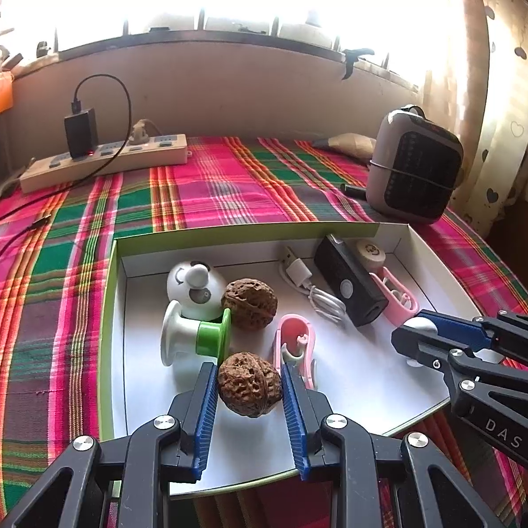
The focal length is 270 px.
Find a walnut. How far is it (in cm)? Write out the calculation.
Position in the image: (249, 383)
Endpoints: (224, 360), (271, 407)
Size in pixels = √((271 - 224)² + (407 - 360)²) = 66 px
True size ≈ 2.8 cm
Distance = focal length · true size / size in pixels = 270 · 2.8 / 66 = 11.5 cm
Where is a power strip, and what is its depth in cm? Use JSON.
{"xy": [163, 150], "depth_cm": 30.7}
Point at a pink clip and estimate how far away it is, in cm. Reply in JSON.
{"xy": [404, 305], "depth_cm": 17.9}
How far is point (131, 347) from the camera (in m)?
0.144
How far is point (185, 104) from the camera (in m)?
0.399
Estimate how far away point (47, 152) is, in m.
0.365
